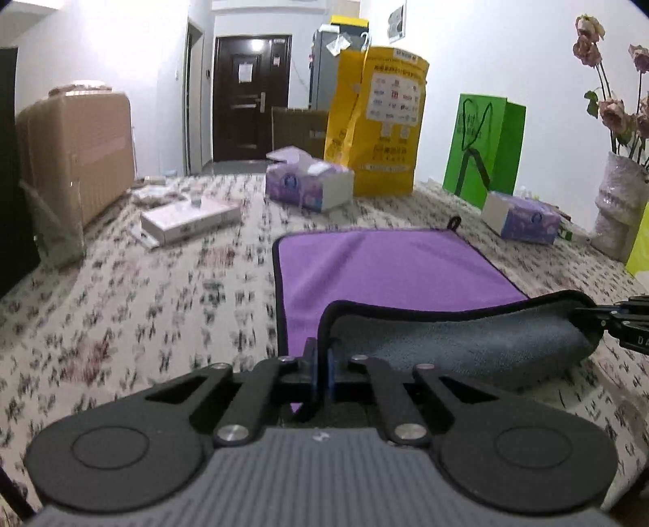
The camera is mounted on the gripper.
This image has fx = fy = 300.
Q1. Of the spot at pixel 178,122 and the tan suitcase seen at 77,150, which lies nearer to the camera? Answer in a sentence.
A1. Between the spot at pixel 178,122 and the tan suitcase seen at 77,150, the lens is nearest to the tan suitcase seen at 77,150.

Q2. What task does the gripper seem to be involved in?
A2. Folding or handling a cloth

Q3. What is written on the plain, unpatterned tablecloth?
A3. The tablecloth isn't plain; it's covered in a printed pattern.

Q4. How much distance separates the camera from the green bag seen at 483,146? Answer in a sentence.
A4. From the lens, the green bag seen at 483,146 is about 23.0 inches away.

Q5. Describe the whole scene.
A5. A black gripper reaches over a table covered with a patterned tablecloth, where a dark-edged cloth is spread out and partly turned over. Bags, tissue packs, a small box, a suitcase and a vase of flowers stand around it. Behind the table are white walls and a closed door.

